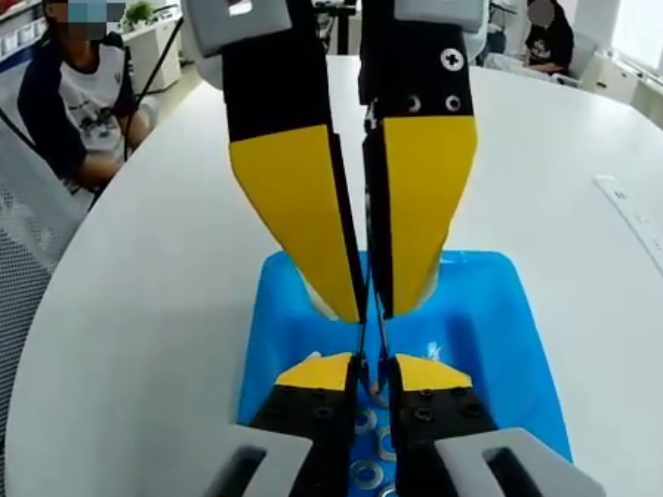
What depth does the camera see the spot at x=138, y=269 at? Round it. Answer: ~21cm.
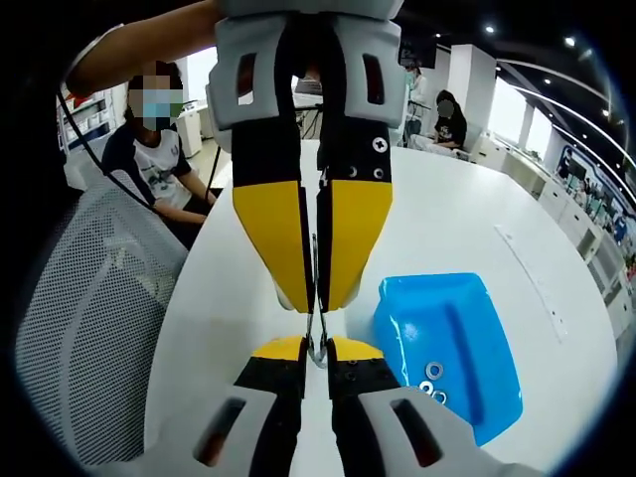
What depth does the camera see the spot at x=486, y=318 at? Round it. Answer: ~15cm.
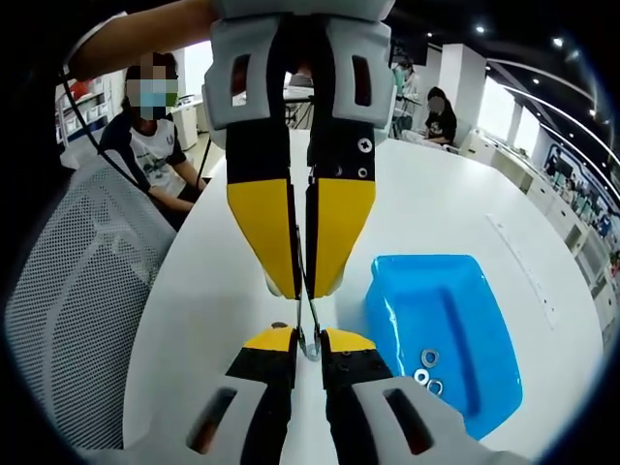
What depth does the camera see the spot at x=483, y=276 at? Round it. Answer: ~15cm.
